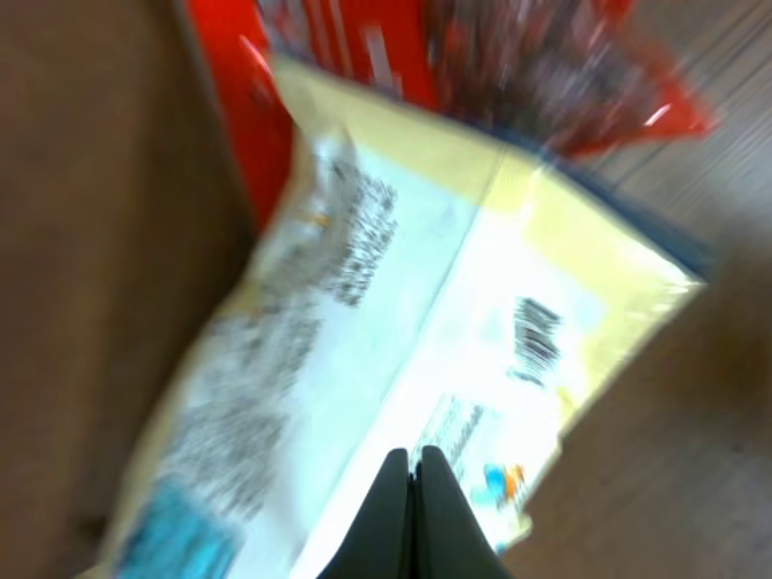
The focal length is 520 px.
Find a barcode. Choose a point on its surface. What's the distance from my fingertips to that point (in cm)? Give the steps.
Where the fingertips would meet: pixel (414, 475), depth ≈ 9.5 cm
Barcode: pixel (537, 322), depth ≈ 14.2 cm
Ahead = object depth - fingertip depth = 14.2 - 9.5 = 4.7 cm
Right of the fingertips ≈ 3.3 cm
Down from the fingertips ≈ -2.5 cm
Straight-line distance = √(ahead² + right² + down²) = √(4.7² + 3.3² + (-2.5)²) = 6.3 cm
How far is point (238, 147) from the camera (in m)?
0.183
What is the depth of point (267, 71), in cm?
16.9
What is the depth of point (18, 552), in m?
0.198
